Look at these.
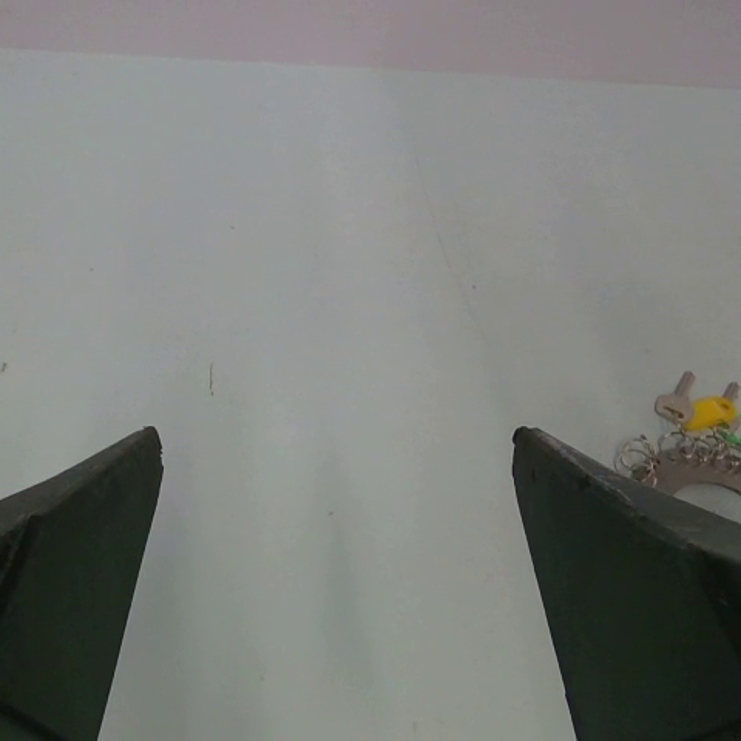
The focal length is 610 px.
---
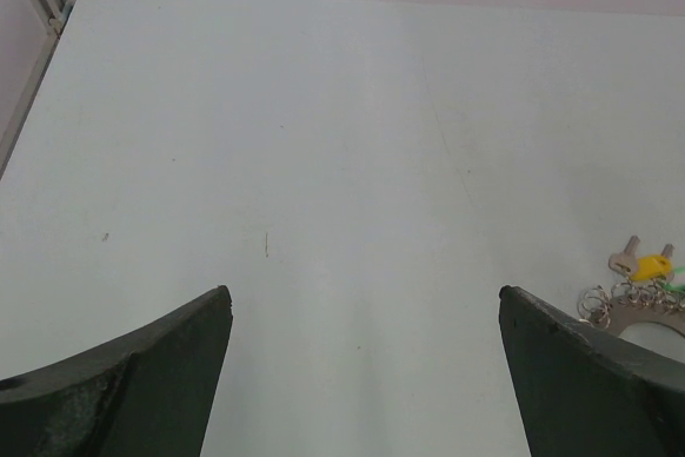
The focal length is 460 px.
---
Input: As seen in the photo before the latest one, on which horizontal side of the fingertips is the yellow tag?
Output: right
